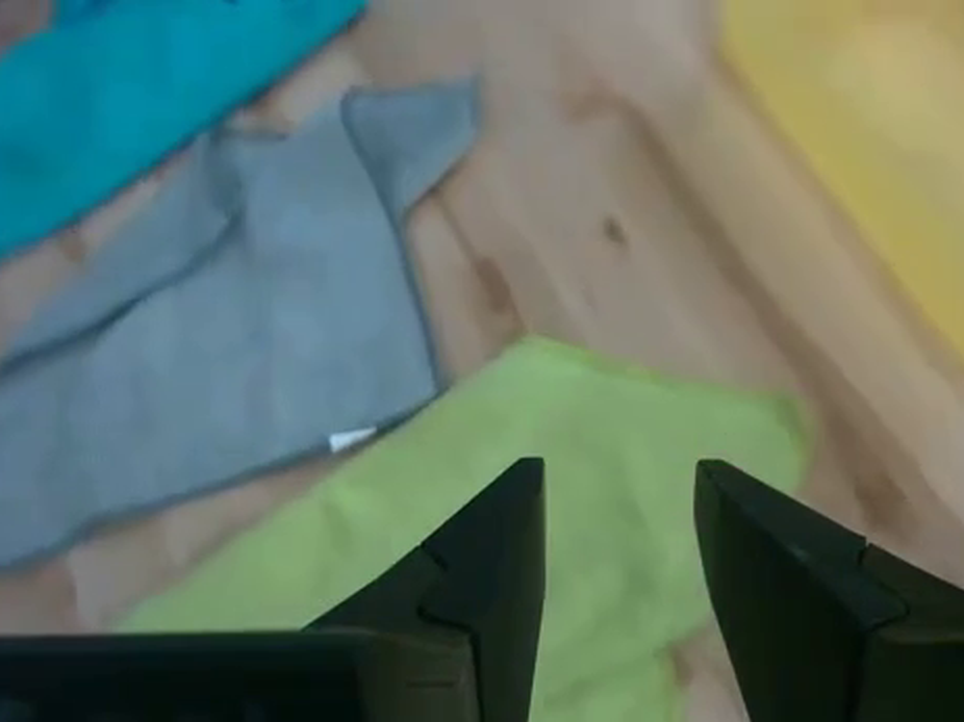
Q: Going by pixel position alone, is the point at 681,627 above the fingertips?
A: No.
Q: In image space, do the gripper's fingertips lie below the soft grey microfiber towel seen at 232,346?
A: Yes.
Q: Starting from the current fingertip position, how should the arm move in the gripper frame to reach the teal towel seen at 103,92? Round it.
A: I can touch the teal towel seen at 103,92 with my fingertips by moving 29cm to the left, 7cm up and 33cm forward.
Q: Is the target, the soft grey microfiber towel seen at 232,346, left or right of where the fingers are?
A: For alignment with the soft grey microfiber towel seen at 232,346, the direction of travel is left.
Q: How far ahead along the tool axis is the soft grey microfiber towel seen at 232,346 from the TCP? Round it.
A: Depth-wise, along the approach, the soft grey microfiber towel seen at 232,346 lies in front of the fingers by 23cm.
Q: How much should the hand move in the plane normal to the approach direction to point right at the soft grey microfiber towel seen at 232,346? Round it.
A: In the tool frame, pointing the fingers straight at the soft grey microfiber towel seen at 232,346 calls for a shift of 18cm to the left and 5cm down.
